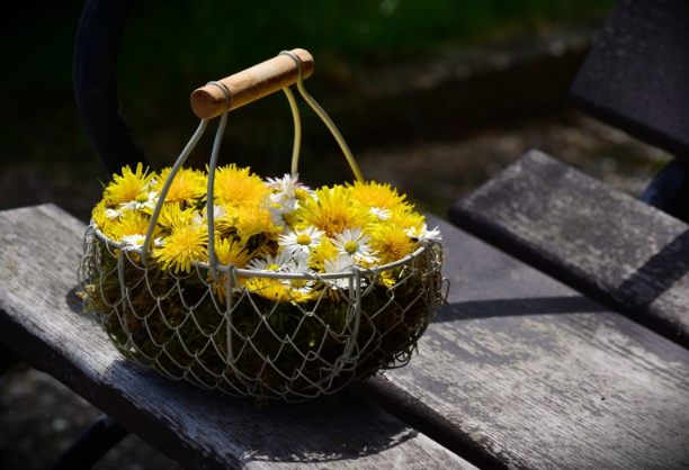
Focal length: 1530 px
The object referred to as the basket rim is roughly 160 millimeters long.
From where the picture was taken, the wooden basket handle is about 756 millimeters away.
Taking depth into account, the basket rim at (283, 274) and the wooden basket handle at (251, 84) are 97 millimeters apart.
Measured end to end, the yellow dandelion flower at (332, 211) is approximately 40 millimeters.
